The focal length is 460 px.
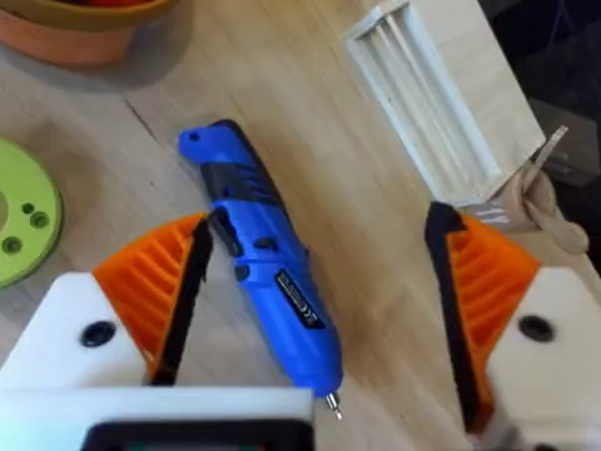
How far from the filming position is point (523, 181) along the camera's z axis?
410 mm

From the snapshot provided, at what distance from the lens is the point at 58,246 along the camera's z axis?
28.1 centimetres

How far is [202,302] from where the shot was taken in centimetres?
31.9

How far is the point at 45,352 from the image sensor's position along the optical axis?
4.34 inches

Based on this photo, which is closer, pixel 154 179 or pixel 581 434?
pixel 581 434

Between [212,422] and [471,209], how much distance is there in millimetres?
392

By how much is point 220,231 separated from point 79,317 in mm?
190

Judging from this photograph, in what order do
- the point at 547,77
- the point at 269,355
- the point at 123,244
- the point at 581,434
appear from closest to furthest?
1. the point at 581,434
2. the point at 123,244
3. the point at 269,355
4. the point at 547,77

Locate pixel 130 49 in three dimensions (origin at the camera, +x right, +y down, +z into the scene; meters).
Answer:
(-0.116, -0.121, 0.313)

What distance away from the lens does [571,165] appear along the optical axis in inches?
77.36

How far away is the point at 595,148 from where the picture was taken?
6.780 ft

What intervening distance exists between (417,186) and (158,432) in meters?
0.372

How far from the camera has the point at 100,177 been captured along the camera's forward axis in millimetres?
296

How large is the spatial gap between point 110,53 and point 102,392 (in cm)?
23.5

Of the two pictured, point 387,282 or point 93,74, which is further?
point 387,282

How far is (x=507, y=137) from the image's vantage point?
41.6cm

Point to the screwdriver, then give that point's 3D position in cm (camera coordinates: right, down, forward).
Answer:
(263, 271), at (-2.4, 3.0, 30.2)

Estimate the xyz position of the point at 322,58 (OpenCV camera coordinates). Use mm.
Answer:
(19, -143, 390)
